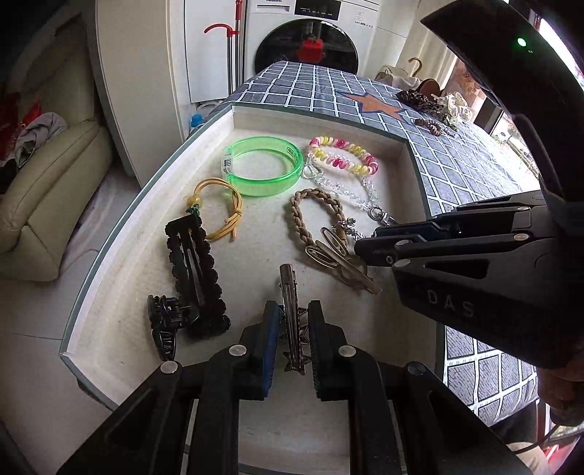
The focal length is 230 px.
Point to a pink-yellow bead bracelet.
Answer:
(343, 153)

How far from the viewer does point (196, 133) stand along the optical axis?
17.6 cm

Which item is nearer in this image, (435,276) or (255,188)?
(435,276)

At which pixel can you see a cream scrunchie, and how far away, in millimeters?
(456, 104), 356 millimeters

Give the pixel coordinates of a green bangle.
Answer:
(262,165)

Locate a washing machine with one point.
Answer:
(310, 37)

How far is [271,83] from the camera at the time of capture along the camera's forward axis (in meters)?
0.337

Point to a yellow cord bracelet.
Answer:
(219, 205)

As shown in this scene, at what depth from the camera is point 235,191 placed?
0.543 feet

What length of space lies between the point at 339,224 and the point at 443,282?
0.108m

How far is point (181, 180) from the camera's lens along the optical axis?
17.4 cm

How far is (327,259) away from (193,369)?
106 mm

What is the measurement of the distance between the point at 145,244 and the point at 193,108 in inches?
41.94

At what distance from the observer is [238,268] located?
143mm

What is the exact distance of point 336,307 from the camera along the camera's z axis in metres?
0.136

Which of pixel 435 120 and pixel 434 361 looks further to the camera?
pixel 435 120

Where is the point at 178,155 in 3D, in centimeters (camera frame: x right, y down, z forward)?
(-9.9, -8.1, 16.1)

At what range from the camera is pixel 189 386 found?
61 millimetres

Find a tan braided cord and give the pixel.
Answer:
(314, 215)

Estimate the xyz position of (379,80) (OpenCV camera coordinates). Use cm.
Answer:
(42.6, -84.4, 83.3)

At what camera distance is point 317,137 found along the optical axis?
0.702 feet

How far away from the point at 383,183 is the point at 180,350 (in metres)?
0.221

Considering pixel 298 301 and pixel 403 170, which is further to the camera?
pixel 403 170
